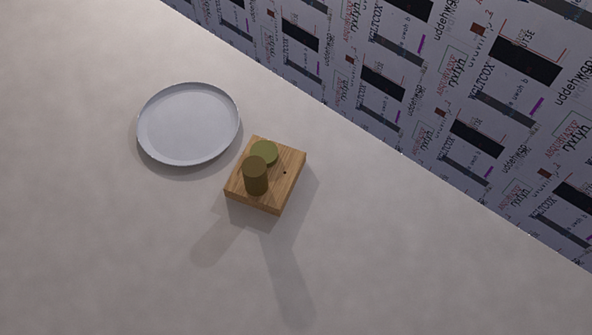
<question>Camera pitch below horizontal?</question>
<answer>60 deg</answer>
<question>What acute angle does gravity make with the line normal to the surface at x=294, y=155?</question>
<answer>0 deg</answer>
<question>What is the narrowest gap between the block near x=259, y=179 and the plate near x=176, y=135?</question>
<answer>0.03 meters</answer>
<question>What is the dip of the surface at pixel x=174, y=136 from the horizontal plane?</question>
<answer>0 deg</answer>
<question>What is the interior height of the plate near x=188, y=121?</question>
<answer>0.01 meters</answer>
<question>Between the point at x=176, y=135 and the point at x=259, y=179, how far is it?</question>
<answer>0.23 meters</answer>
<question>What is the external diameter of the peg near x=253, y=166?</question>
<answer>0.04 meters</answer>
